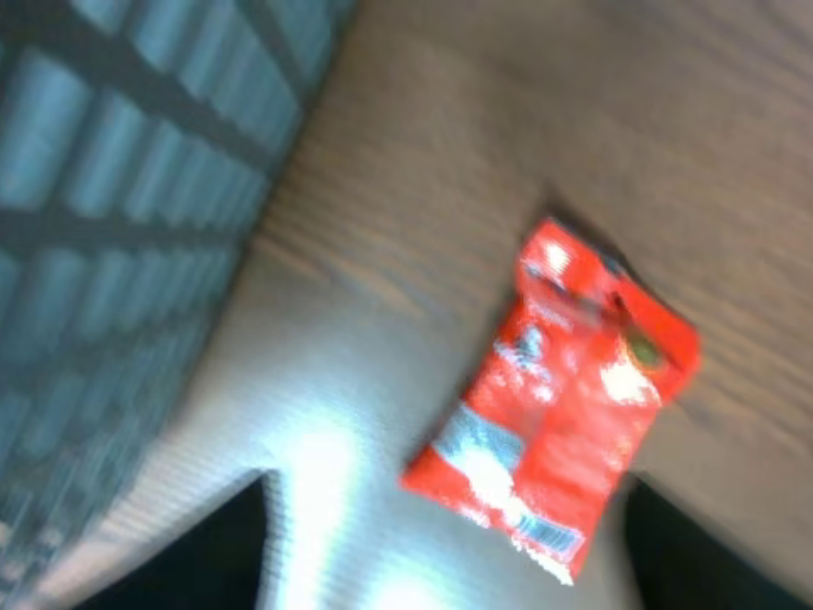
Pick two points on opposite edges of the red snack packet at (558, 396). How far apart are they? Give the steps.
True span ≈ 15.6 cm
Edges: (484, 526), (629, 275)
Apparent span = √((629 − 484)² + (526 − 275)²) = 290 px
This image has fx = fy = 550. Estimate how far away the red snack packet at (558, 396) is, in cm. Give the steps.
Distance from the camera = focal length × true span ÷ apparent span = 550 × 15.6 ÷ 290 = 29.6 cm
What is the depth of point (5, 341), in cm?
11.5
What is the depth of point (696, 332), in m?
0.309
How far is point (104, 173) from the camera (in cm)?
12.3
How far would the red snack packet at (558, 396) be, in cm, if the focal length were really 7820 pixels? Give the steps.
Distance from the camera = focal length × true span ÷ apparent span = 7820 × 15.6 ÷ 290 = 420.7 cm
